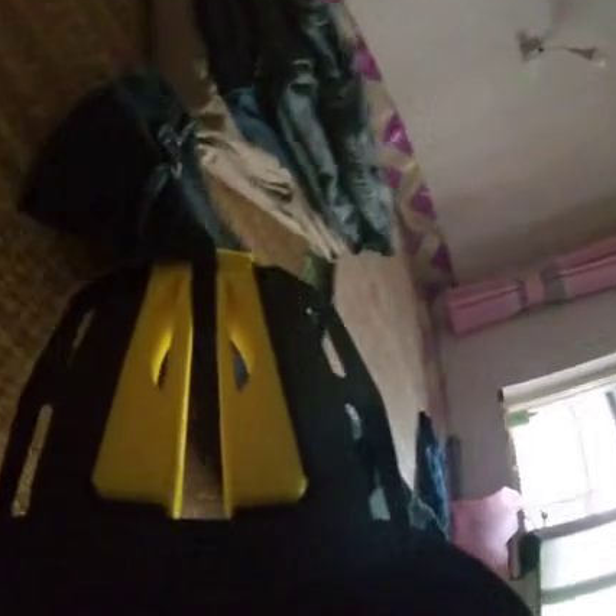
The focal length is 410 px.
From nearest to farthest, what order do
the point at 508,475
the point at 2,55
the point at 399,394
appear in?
the point at 2,55 → the point at 399,394 → the point at 508,475

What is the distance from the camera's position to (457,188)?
2225 mm

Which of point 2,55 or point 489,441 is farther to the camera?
point 489,441

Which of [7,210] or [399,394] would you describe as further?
[399,394]

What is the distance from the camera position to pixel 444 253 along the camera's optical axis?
8.280 feet

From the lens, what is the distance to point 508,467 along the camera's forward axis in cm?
184.0

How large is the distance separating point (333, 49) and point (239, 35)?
0.083 m

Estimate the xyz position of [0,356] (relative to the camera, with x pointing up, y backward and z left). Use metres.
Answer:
(-0.025, -0.138, 0.126)

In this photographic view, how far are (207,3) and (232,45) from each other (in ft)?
0.190

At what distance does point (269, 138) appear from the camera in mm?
358

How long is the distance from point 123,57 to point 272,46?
0.388 feet

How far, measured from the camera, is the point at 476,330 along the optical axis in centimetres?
238.3

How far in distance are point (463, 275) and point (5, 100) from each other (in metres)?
2.741

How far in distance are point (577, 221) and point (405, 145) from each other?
125.1 cm

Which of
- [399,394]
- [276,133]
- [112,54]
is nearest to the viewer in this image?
[112,54]

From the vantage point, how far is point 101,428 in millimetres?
67

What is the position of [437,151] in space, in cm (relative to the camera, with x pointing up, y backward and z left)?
(81.2, -208.0, -72.9)

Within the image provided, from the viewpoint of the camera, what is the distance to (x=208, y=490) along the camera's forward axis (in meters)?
0.248

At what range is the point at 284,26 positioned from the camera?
267 mm

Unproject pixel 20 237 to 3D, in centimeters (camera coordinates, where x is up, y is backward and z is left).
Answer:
(3.0, -15.6, 13.3)

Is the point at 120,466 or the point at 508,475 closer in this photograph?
the point at 120,466

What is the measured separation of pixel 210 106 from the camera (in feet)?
0.873

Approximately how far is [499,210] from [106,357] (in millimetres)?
2580
